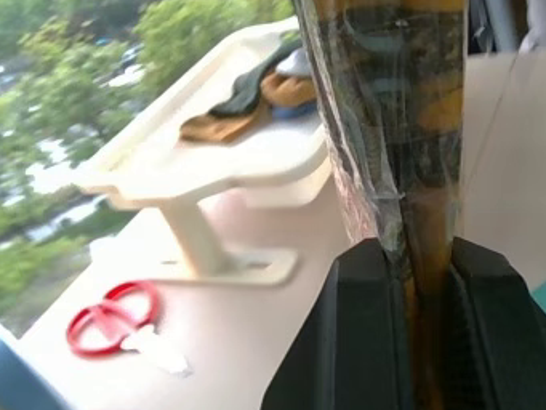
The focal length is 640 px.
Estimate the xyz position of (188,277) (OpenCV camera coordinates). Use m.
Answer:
(-0.075, 0.066, 0.582)

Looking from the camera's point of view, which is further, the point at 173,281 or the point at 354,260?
the point at 173,281

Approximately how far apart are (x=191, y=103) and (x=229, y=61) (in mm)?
83

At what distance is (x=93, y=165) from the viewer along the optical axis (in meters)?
0.617

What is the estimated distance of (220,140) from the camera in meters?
0.613

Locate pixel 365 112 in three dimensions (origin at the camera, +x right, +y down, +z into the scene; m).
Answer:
(0.011, -0.011, 0.076)

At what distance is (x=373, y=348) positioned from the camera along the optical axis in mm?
67

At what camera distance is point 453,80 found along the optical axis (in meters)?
0.073

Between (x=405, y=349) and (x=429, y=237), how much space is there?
0.019 metres

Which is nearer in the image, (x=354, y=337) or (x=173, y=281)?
(x=354, y=337)

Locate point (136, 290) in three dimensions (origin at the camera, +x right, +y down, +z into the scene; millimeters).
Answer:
(-122, 78, 595)

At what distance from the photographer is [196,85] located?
27.58 inches

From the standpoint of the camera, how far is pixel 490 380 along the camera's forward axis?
6.3cm

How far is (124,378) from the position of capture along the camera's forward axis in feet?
1.670

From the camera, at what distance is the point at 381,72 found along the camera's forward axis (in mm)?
73

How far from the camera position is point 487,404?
0.202ft

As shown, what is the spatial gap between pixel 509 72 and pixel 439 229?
732 millimetres

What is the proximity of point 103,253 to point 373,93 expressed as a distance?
0.626 m
